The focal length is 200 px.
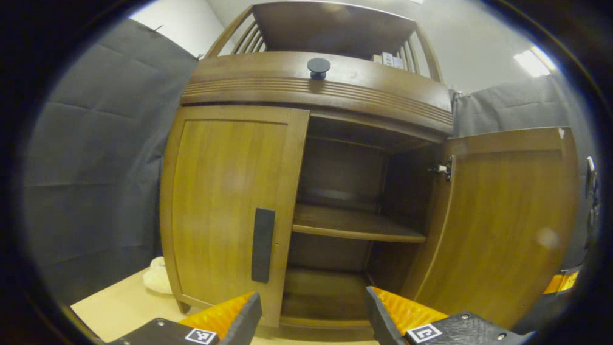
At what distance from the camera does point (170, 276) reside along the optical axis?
316mm

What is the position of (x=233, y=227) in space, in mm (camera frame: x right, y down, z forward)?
(-134, 111, 324)

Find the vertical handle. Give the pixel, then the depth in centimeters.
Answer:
(263, 244), 30.7 centimeters

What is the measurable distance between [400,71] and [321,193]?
1.606ft

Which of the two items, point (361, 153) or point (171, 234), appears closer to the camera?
point (171, 234)

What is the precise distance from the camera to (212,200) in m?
0.324

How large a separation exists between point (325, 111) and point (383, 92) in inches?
4.78

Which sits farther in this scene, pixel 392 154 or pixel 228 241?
pixel 392 154

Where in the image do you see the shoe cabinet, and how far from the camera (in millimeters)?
(318, 88), 329 millimeters

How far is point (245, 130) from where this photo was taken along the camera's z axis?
331 mm

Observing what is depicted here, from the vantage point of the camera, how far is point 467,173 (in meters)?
0.237

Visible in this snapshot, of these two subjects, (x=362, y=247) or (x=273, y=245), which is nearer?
(x=273, y=245)

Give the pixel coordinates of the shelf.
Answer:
[355,223]

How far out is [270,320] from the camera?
12.39 inches

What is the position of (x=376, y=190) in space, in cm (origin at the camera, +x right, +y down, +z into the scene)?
(24.9, 6.7, 65.8)

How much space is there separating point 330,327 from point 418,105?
0.611 metres

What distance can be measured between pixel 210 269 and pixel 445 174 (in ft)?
1.696

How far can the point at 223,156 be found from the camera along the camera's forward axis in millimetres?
328

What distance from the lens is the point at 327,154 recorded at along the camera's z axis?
0.662 meters

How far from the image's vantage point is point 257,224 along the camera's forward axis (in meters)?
0.308
